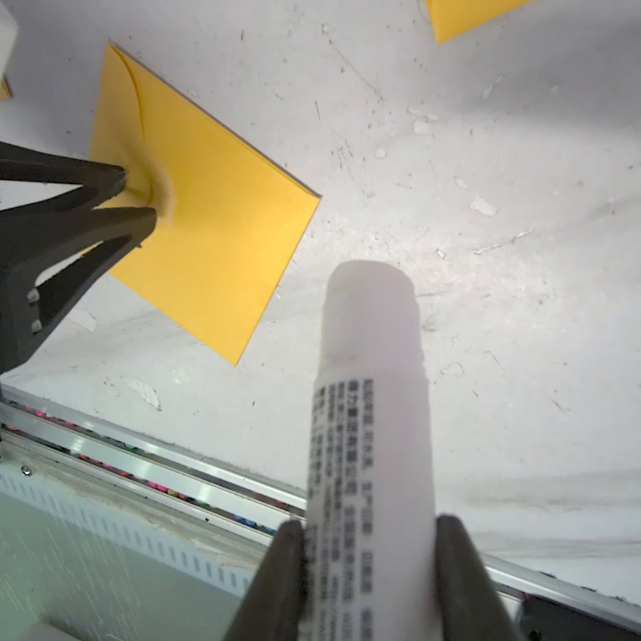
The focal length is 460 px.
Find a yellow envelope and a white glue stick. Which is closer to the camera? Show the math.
Yellow envelope: at (233, 207), depth ≈ 21.3 cm
White glue stick: at (371, 621), depth ≈ 6.9 cm
Compare the depths: 6.9 < 21.3
Closer to the camera: white glue stick
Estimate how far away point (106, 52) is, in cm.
20.1
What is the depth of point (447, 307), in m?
0.200
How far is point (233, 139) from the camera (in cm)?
19.8
